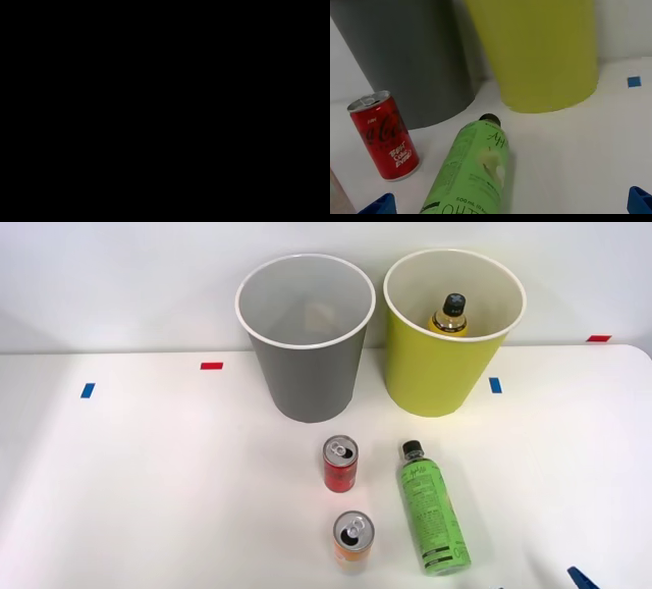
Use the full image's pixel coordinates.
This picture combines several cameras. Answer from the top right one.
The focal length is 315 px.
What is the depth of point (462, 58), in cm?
55.0
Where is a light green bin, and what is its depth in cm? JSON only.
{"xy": [533, 19], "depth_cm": 39.8}
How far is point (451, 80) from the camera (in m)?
0.52
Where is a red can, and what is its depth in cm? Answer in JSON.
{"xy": [386, 138], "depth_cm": 37.2}
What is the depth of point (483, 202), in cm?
24.6
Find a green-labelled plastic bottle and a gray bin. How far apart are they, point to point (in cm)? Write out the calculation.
Green-labelled plastic bottle: at (468, 205), depth: about 23.4 cm
Gray bin: at (405, 48), depth: about 46.4 cm
Gap in the image plane: about 20.5 cm
Depth gap = 46.4 - 23.4 = 23.0 cm
Straight-line distance = sqrt(gap in the image plane^2 + depth gap^2) = sqrt(20.5^2 + 23.0^2) = 30.8 cm
